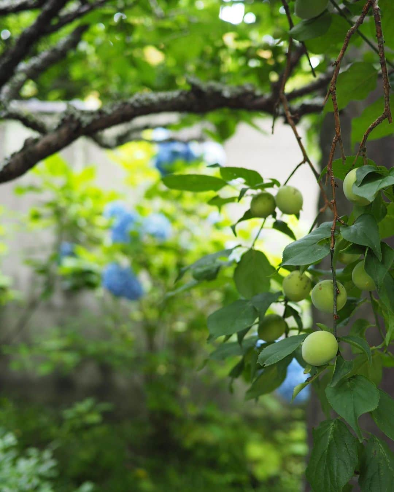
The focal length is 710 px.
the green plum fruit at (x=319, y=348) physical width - 3.5 centimeters.
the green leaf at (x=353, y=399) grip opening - 4.4 centimeters.
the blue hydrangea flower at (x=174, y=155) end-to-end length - 16.2 centimeters.
